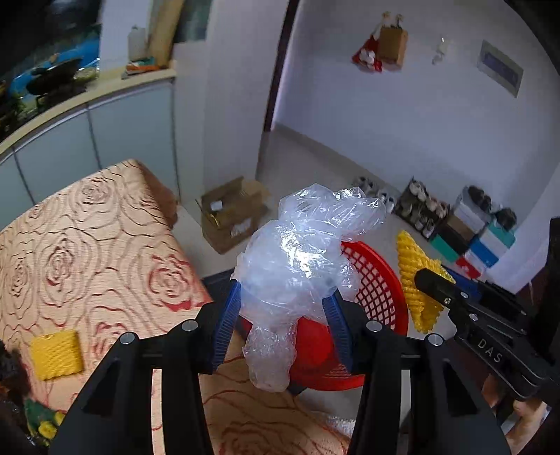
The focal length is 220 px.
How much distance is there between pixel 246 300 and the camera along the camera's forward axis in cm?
10.3

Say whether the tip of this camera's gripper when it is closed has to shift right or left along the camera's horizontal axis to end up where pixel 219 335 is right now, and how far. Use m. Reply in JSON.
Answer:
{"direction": "left", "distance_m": 0.022}

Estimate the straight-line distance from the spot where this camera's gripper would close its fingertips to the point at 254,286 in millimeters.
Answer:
34

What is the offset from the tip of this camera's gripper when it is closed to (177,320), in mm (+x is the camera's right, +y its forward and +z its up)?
(-92, 38, -44)

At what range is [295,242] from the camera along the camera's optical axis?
0.341ft

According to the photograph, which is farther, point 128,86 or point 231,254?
point 231,254

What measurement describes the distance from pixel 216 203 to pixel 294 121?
152.3 cm

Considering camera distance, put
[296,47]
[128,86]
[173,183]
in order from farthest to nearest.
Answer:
[296,47], [173,183], [128,86]

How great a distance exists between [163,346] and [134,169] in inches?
13.72

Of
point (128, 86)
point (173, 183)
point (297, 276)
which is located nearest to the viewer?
point (297, 276)

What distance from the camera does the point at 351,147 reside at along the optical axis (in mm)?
1767

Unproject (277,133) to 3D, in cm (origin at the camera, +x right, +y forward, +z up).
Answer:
(-2.6, 214.5, 105.7)

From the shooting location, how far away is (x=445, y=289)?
0.117 metres

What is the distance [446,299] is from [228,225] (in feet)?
2.957

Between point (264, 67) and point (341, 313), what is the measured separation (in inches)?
35.69

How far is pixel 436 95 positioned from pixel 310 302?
5.870ft

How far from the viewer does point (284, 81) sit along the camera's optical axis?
1820mm

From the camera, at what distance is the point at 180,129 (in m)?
0.799

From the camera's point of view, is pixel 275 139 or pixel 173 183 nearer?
pixel 173 183

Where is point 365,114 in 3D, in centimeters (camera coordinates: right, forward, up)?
(72.1, 150.8, 99.1)

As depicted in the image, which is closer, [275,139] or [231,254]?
[231,254]

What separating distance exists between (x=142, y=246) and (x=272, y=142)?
6.494 feet

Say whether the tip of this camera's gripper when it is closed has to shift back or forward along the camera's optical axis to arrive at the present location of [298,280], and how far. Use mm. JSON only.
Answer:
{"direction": "back", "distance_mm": 34}

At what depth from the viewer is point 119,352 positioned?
0.167ft

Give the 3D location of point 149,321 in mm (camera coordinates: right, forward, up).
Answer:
(-119, 160, -81)

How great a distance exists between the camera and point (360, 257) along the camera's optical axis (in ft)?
0.963

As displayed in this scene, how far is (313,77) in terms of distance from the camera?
1607 mm
